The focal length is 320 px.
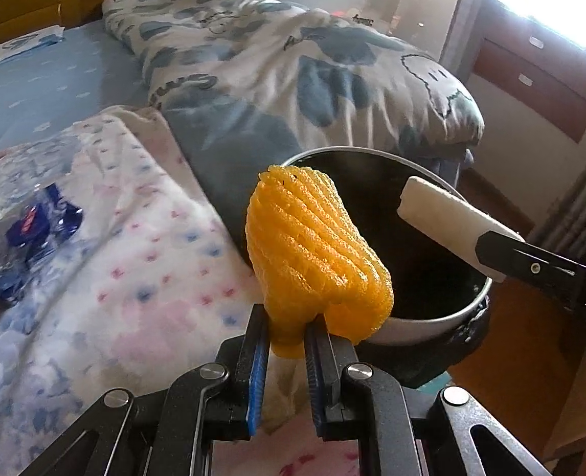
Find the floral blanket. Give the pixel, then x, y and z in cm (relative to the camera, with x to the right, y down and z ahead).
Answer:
(119,280), at (-11.5, 2.9, 18.6)

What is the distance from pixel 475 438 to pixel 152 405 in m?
0.08

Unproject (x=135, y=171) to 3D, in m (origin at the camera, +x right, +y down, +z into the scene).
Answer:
(-0.147, -0.062, 0.265)

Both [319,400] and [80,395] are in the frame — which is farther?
[80,395]

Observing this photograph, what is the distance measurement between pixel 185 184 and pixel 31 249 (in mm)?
172

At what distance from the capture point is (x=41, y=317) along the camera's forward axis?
0.509ft

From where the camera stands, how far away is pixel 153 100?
1.209ft

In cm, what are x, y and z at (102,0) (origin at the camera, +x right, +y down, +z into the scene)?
(-119.3, -150.1, 129.1)

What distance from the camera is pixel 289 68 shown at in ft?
1.33

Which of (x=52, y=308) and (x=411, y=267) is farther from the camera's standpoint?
(x=411, y=267)

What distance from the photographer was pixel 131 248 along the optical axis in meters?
0.20

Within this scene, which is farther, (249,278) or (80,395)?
(249,278)

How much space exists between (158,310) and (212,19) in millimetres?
1048

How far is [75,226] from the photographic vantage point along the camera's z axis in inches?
7.81

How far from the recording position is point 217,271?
20.4cm

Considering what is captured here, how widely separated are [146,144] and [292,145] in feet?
0.55

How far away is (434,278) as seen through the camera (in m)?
0.28

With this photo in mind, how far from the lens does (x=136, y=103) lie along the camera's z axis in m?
0.56
